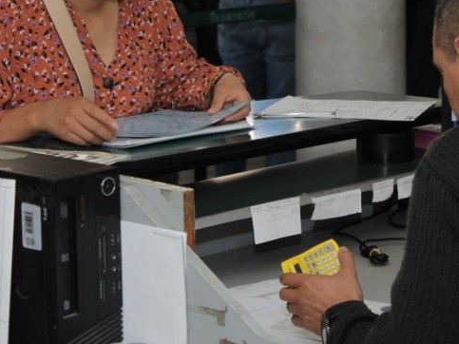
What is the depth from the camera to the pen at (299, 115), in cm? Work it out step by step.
Opposite edges: (254, 115), (334, 115)
True span across the view ~ 17.0 cm
Span in pixels = 334 - 254 = 80 px
Focal length ~ 1140 px
Distance = focal length * true span / span in pixels = 1140 * 17.0 / 80 = 242.2 cm
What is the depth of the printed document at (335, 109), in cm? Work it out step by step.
Opposite edges: (268, 106), (426, 110)
True span across the view ~ 34.5 cm
Span in pixels = sqrt((426 - 268)**2 + (110 - 106)**2) = 158 px
Distance = focal length * true span / span in pixels = 1140 * 34.5 / 158 = 248.9 cm
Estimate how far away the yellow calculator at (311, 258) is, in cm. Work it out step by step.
Opposite edges: (282, 273), (338, 245)
True span across the view ~ 11.0 cm
Span in pixels = sqrt((338 - 282)**2 + (273 - 245)**2) = 63 px
Distance = focal length * true span / span in pixels = 1140 * 11.0 / 63 = 199.0 cm
